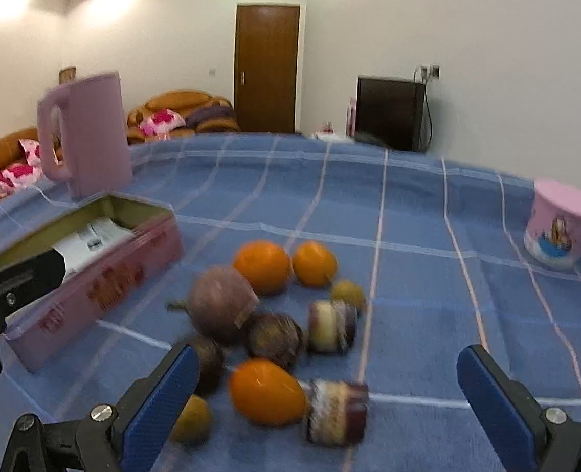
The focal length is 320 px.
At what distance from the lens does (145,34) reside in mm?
3304

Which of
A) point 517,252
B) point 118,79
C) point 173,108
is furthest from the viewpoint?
point 173,108

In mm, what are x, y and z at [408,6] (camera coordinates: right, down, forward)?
(690, -1483, 1496)

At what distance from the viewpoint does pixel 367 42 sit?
2135 mm

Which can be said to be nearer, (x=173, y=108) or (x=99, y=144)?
(x=99, y=144)

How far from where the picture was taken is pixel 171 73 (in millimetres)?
3660

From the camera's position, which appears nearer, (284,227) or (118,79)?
(284,227)

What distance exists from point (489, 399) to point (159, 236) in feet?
0.89

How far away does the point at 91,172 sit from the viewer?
463mm

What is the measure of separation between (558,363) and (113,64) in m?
4.87

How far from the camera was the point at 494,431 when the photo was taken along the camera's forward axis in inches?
2.45

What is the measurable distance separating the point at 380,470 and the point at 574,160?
114.7 centimetres

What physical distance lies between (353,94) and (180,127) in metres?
1.95

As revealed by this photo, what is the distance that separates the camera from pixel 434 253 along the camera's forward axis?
0.983 ft

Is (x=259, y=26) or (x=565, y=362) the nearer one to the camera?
(x=565, y=362)

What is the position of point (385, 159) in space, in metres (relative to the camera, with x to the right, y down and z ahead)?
(0.136, -0.113, 0.433)

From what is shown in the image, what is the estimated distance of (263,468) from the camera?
0.408 feet

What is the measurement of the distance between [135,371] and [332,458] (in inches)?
5.29

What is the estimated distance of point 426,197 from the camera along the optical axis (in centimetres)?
40.1

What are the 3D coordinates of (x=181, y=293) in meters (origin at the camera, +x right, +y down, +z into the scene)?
(-0.092, 0.046, 0.249)

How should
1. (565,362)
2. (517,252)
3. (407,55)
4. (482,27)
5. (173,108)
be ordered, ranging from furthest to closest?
(173,108), (407,55), (482,27), (517,252), (565,362)

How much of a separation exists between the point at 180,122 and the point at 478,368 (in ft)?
12.18

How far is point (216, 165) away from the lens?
1.644ft
